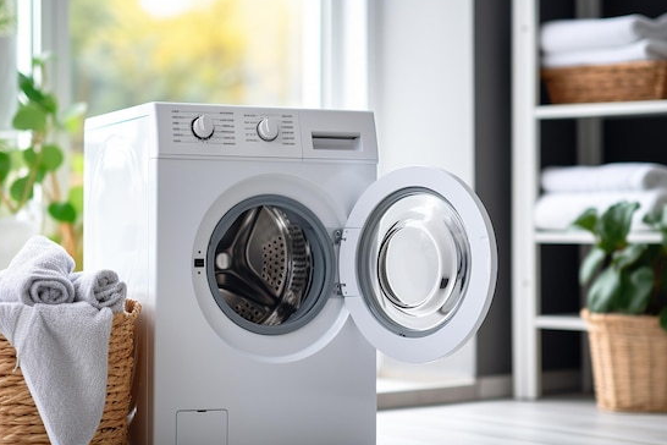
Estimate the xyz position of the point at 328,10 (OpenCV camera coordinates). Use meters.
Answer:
(-0.02, -0.64, 3.66)

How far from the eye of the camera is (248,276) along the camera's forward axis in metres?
2.54

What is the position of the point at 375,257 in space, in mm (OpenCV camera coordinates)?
(85, 70, 2466)

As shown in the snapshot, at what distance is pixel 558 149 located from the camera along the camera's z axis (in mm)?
3693

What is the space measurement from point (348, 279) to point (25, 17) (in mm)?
1165

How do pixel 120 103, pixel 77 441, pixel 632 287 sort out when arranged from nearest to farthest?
pixel 77 441 → pixel 632 287 → pixel 120 103

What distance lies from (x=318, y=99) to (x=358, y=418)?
138 centimetres

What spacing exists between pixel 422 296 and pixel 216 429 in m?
0.48

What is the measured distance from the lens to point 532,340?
341 cm

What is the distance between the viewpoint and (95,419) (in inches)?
87.2

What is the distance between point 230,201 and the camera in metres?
2.43

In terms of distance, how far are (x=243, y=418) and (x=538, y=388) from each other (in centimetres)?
127

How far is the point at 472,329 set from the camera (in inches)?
87.6

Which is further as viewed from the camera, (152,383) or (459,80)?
(459,80)

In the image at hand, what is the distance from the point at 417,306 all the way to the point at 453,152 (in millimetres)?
1163

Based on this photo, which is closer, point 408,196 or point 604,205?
point 408,196

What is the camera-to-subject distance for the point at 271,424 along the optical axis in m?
2.44

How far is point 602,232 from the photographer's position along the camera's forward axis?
314 centimetres

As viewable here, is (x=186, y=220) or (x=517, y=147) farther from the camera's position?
(x=517, y=147)

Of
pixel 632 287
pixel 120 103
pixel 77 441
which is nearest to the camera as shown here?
pixel 77 441

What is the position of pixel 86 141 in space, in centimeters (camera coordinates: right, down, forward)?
(-55, -18, 273)

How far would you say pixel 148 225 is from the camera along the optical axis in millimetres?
2393

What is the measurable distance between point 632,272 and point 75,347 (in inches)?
61.7
